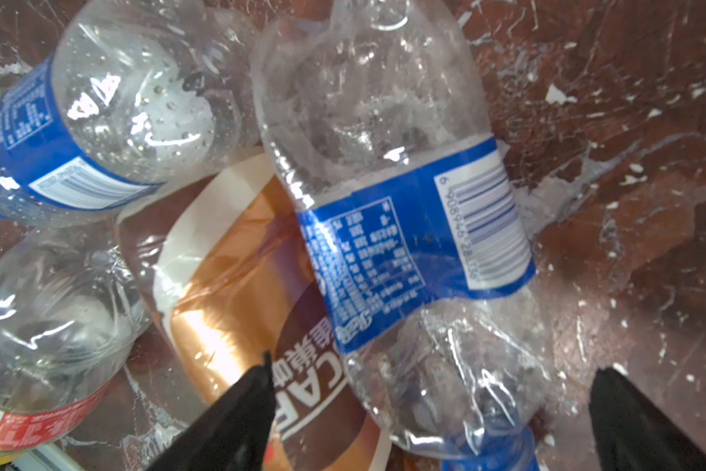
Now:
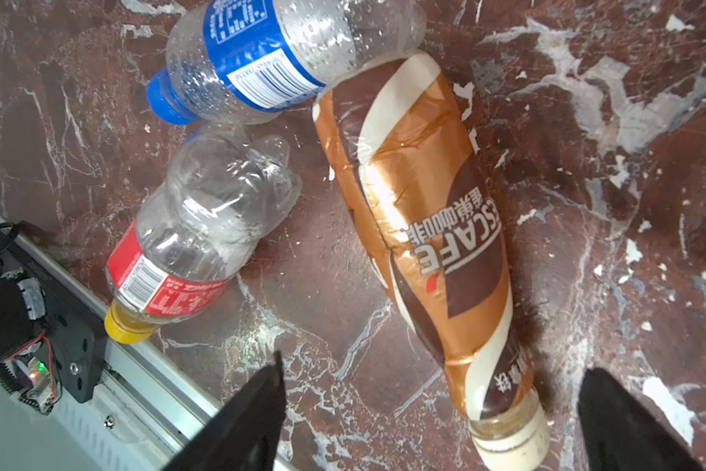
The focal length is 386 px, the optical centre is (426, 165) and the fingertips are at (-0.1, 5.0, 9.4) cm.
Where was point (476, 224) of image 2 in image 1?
[321, 370]
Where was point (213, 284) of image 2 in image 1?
[74, 406]
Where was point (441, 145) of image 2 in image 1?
[266, 280]
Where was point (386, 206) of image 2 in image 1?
[200, 365]
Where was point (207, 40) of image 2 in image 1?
out of view
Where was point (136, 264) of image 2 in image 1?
out of view
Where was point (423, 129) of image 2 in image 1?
[237, 267]
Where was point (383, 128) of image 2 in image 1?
[179, 276]
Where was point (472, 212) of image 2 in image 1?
[315, 356]
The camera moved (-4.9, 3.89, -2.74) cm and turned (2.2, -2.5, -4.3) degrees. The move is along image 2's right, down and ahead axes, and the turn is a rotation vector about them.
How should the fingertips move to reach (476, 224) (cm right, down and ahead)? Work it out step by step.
Same point in image 1: (321, 370)
Lens distortion: small
With the camera's turn undone = (321, 370) rotated by (-2.2, 2.5, 4.3) degrees = (321, 379)
Disparity in x = 321 - 476 = -155 px
Pixels from centre = 321 - 426 = -105 px
Depth = (focal length · move right - pixels from centre · move ahead) / disparity = (386 · (-4.9) - (-105) · (-2.74)) / (-155) = (-1891.4 - 287.7) / (-155) = -2179.1 / (-155) = 14.1 cm
Right of the camera ≈ 1.8 cm
Down from the camera ≈ 2.0 cm
From the fingertips = (right, down, depth) - fingertips = (1.8, 2.0, 14.1) - (-0.1, 5.0, 9.4) = (1.9, -3.0, 4.7) cm
Between the fingers? no
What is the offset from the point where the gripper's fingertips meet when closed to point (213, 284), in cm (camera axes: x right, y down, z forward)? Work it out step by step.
Same point in image 1: (74, 406)
Lens distortion: small
With the camera's turn undone = (74, 406) rotated by (-2.2, 2.5, 4.3) degrees = (79, 391)
Disparity in x = 79 - 213 = -134 px
Pixels from centre = 79 - 426 = -347 px
Depth = (focal length · move right - pixels from centre · move ahead) / disparity = (386 · (-4.9) - (-347) · (-2.74)) / (-134) = (-1891.4 - 950.78) / (-134) = -2842.18 / (-134) = 21.2 cm
Right of the camera ≈ -11.7 cm
Down from the camera ≈ 6.1 cm
From the fingertips = (right, down, depth) - fingertips = (-11.7, 6.1, 21.2) - (-0.1, 5.0, 9.4) = (-11.6, 1.1, 11.8) cm
Between the fingers? no
